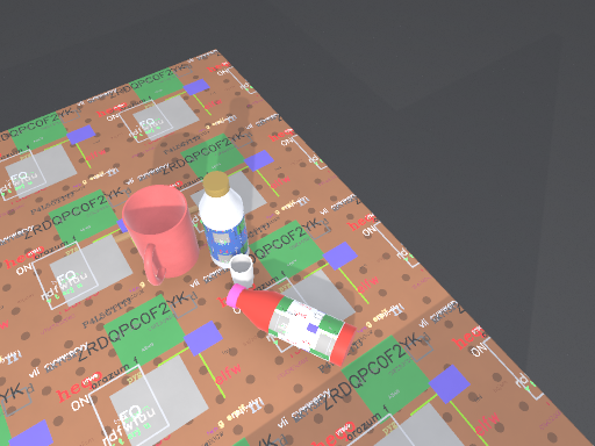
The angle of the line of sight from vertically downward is 35 deg.
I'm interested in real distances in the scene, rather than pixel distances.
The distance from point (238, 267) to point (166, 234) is 12 cm.
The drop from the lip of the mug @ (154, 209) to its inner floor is 10 cm.
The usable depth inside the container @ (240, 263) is 4 cm.
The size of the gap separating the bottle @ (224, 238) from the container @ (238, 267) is 1 cm.
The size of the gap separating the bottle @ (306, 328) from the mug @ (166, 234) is 8 cm.
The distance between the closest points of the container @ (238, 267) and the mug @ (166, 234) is 6 cm.
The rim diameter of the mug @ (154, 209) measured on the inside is 8 cm.
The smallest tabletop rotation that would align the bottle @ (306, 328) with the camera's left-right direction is 26 deg.
